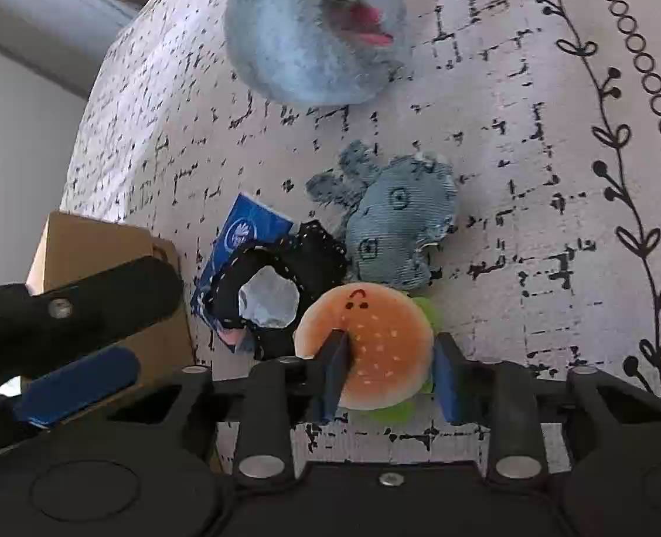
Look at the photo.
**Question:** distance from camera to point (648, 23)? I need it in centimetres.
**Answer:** 13.3 centimetres.

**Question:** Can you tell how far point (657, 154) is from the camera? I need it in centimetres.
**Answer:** 12.8 centimetres.

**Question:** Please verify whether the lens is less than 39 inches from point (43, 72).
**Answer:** No.

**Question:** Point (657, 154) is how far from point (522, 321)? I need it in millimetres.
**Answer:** 84 millimetres.

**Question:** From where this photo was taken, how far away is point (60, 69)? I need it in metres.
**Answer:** 1.353 metres.

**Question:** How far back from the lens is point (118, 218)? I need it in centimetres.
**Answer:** 40.5 centimetres.

